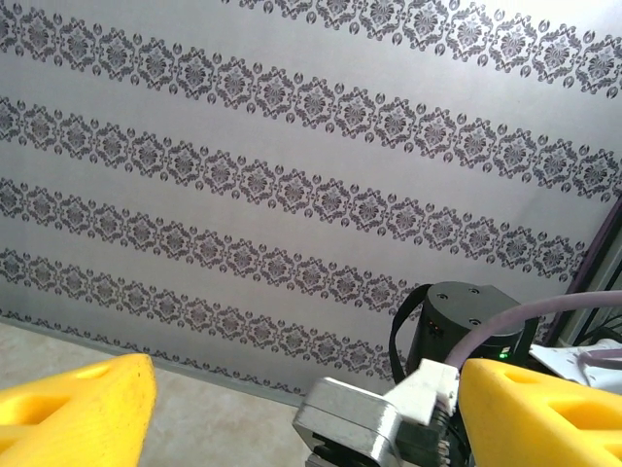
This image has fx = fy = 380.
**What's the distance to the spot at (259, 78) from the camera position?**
54.1 centimeters.

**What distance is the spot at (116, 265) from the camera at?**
67.2 centimeters.

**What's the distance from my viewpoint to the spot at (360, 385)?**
70.5 centimeters.

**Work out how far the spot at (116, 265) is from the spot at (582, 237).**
76.3 centimeters.

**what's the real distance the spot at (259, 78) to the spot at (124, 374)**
52.7 centimeters.

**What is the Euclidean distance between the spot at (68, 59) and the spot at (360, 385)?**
71.6 centimeters.

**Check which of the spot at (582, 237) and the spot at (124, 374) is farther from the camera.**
The spot at (582, 237).

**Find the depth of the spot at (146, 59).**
54.7 centimeters.

